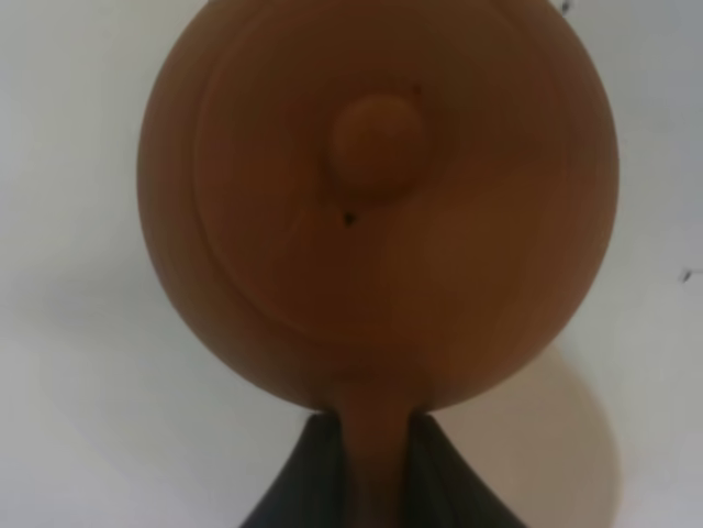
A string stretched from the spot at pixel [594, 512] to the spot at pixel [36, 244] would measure 8.4 in.
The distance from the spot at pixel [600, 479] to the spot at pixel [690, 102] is 5.1 in.
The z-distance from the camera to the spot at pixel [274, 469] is 9.0 in.
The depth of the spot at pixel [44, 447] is 9.4 in.
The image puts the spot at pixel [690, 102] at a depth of 8.6 in.
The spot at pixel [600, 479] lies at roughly 9.2 in from the camera.
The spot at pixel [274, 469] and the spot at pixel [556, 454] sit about 3.8 in from each other.
